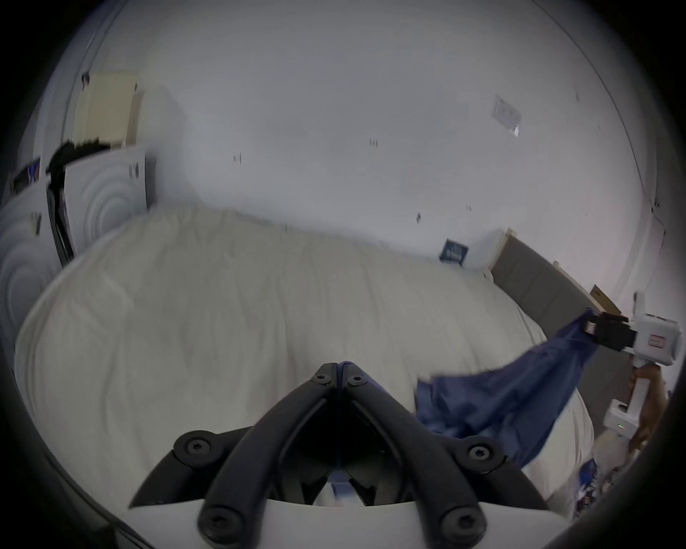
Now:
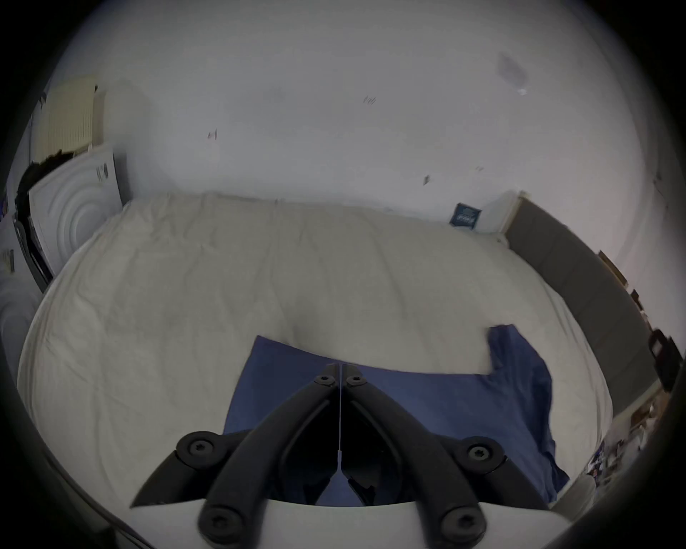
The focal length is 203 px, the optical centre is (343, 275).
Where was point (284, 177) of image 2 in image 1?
[294, 207]
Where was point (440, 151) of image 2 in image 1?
[432, 193]
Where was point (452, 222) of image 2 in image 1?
[441, 258]
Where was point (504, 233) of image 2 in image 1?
[490, 269]
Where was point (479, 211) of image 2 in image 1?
[467, 249]
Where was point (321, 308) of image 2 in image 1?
[312, 309]
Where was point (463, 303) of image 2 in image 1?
[433, 322]
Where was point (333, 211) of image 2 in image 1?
[333, 240]
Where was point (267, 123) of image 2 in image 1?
[285, 158]
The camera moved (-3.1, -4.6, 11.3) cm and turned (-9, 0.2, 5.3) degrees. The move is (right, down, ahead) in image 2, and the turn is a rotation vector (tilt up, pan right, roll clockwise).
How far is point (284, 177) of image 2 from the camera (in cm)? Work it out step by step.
Match in image 1: (294, 207)
Lens distortion: too large to triangulate
Depth by eye ≈ 78.7 cm
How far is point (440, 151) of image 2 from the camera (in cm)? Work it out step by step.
Match in image 1: (432, 193)
Lens distortion: too large to triangulate
Depth by eye ≈ 73.7 cm
